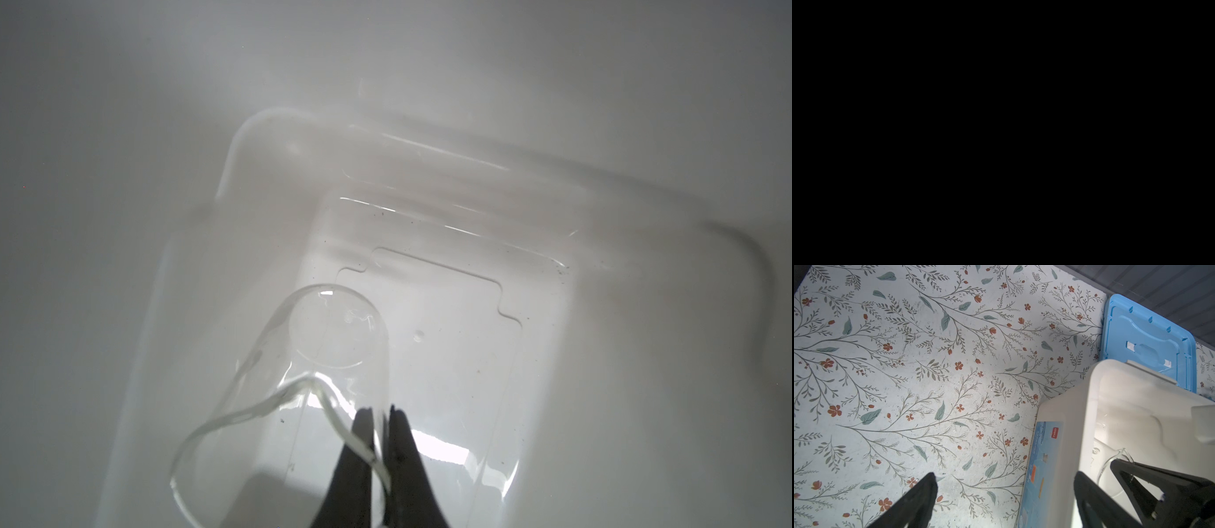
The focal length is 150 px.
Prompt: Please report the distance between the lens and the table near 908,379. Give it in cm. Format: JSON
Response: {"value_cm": 27.2}

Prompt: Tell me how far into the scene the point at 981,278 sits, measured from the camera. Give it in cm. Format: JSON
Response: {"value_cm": 33.6}

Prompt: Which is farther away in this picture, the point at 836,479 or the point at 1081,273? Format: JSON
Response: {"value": "point at 1081,273"}

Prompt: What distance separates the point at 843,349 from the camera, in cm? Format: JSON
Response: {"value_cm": 25.4}

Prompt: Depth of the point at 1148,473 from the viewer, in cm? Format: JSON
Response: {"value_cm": 15.9}

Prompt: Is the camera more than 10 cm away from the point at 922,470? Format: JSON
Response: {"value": true}

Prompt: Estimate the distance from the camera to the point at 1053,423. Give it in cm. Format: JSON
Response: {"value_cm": 22.9}

